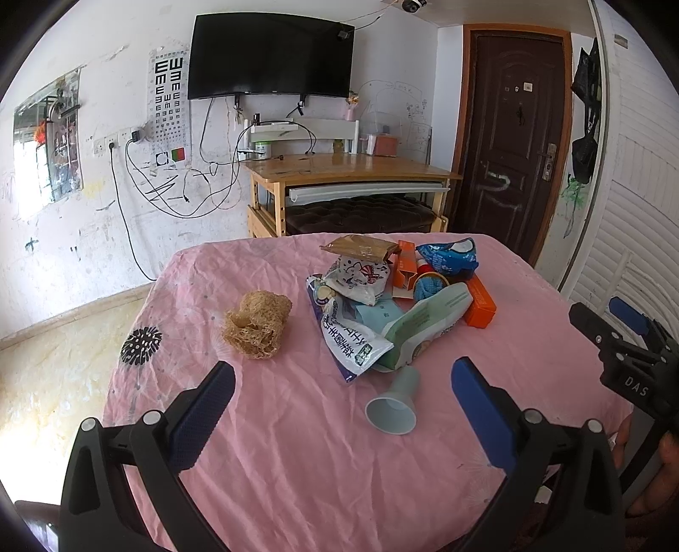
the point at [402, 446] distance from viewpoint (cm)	14.5
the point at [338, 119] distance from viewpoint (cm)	146.4
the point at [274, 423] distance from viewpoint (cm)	15.3
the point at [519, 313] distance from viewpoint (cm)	26.7
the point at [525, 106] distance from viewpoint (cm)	111.0
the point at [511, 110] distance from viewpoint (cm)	122.4
